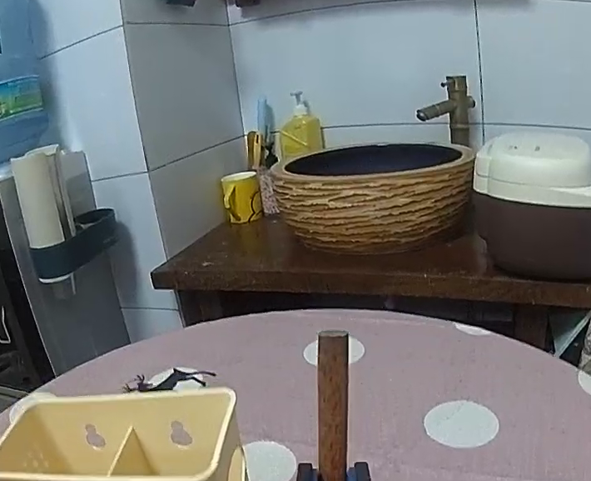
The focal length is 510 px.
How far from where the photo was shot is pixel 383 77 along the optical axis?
1140 mm

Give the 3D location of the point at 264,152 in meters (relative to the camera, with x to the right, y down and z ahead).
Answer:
(-0.077, -0.215, 1.242)

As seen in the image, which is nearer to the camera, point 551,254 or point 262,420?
point 262,420

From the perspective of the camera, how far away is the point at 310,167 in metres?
1.077

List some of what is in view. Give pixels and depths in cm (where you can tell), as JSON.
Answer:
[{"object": "dark brown chopstick", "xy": [332, 411], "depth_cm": 11.6}, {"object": "holder", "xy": [118, 478]}, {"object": "rice cooker", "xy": [547, 211], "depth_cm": 63.2}]

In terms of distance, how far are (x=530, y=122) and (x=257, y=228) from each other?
653mm

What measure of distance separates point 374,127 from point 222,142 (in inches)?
14.09

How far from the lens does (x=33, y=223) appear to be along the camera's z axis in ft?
2.694

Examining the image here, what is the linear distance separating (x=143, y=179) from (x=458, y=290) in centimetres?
62.4

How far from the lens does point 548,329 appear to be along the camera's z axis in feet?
2.454

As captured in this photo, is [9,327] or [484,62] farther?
[484,62]

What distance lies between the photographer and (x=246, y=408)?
0.502 m

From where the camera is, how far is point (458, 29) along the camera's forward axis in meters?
1.041

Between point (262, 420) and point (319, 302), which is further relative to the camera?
point (319, 302)

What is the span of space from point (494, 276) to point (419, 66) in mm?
589

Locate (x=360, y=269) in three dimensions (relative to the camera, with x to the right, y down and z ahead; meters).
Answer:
(0.103, 0.046, 0.812)

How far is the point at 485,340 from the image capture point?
1.832 ft

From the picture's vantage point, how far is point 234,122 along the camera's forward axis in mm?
1261
